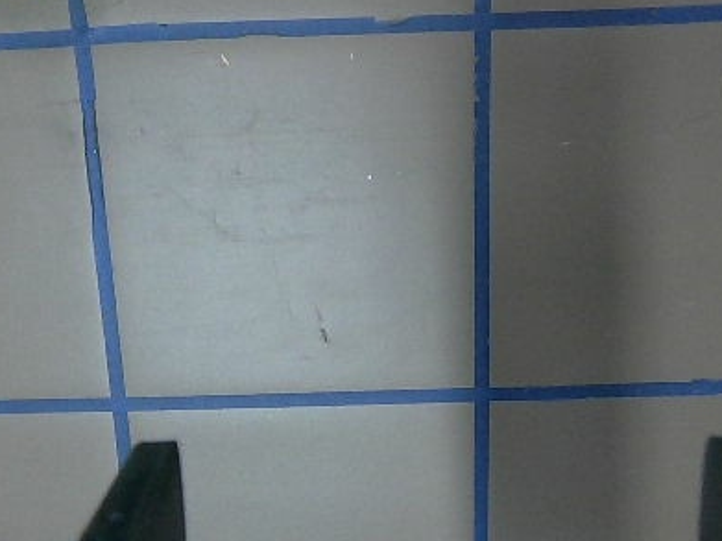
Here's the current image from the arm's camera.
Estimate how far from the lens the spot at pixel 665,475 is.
The camera is 58.0 centimeters from the spot at pixel 665,475.
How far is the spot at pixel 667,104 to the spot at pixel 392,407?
My estimate is 25.7 centimeters.
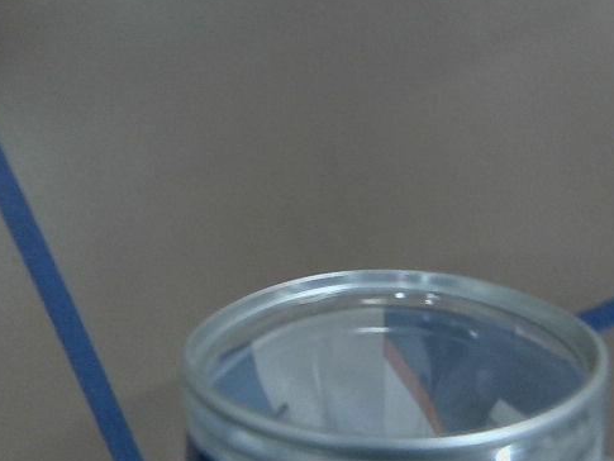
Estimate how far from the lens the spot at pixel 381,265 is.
The camera is 21.6 centimeters from the spot at pixel 381,265.
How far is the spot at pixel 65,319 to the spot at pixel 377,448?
My estimate is 15.1 centimeters.
